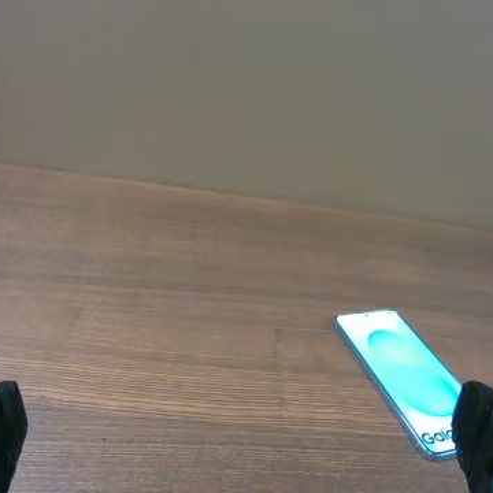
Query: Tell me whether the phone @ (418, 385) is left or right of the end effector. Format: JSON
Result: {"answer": "right"}
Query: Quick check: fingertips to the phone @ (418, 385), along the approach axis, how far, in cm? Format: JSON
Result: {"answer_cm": 19.1}
